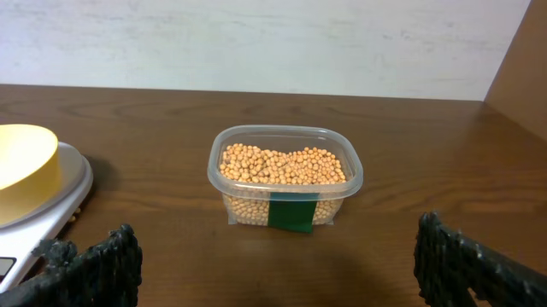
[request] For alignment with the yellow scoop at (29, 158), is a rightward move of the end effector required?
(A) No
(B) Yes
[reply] A
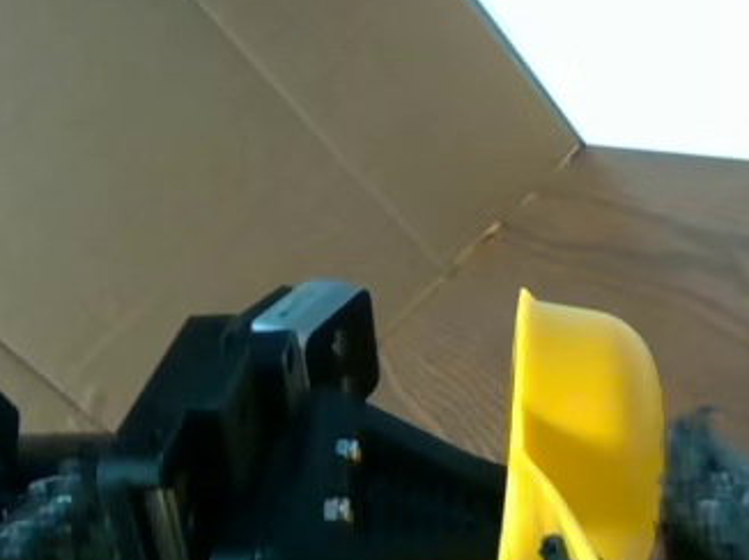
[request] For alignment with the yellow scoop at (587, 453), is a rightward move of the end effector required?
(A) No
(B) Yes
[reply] B
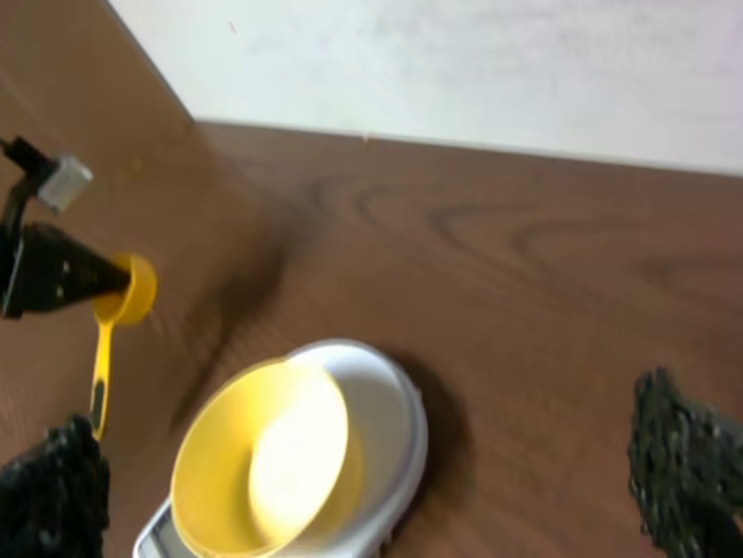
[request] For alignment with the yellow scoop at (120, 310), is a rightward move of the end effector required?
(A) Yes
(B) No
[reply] B
